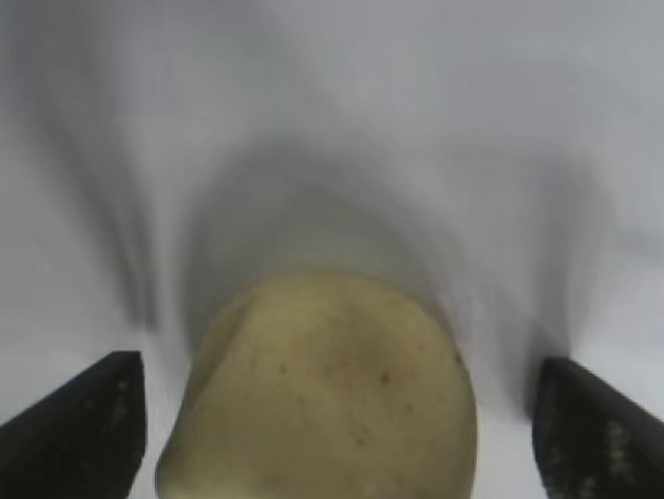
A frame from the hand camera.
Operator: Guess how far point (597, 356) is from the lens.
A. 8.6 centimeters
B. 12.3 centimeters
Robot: B
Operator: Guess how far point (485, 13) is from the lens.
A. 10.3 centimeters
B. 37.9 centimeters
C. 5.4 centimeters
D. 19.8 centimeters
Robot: A
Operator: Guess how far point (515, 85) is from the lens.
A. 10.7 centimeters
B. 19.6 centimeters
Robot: A
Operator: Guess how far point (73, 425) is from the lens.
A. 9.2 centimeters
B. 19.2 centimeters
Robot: A
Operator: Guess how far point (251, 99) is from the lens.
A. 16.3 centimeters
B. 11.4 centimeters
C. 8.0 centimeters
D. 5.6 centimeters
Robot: B
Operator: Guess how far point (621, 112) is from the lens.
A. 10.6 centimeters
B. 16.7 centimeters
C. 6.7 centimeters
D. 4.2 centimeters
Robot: A
